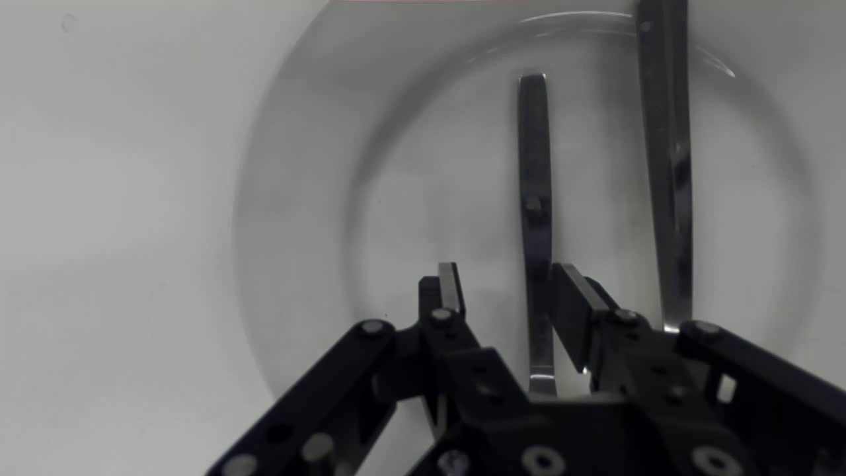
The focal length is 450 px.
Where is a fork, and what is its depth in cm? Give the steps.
Position in the image: (667, 164)
Opposite edges: (648, 163), (690, 162)
Span in pixels = √((690 - 648)² + (163 - 162)²) = 42 px
Physical span ≈ 1.4 cm
Depth = focal length · physical span / span in pixels = 450 · 1.4 / 42 = 15.0 cm
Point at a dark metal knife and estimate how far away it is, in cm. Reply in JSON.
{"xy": [535, 153], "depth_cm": 17.1}
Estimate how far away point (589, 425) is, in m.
0.08
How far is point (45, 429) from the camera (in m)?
0.23
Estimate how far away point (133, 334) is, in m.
0.21
